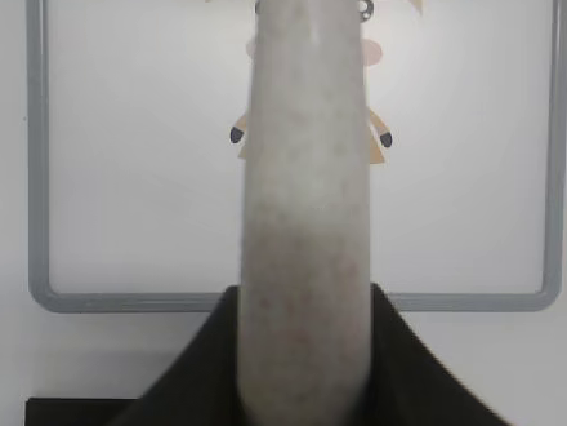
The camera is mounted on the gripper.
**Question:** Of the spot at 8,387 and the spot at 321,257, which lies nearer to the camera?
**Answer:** The spot at 321,257.

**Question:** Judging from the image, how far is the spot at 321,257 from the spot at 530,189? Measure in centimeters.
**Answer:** 20.5 centimeters.

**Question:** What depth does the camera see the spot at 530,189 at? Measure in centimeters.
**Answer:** 26.0 centimeters.

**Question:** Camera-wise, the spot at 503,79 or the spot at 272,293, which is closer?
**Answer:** The spot at 272,293.

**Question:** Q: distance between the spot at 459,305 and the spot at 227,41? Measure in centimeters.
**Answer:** 14.4 centimeters.

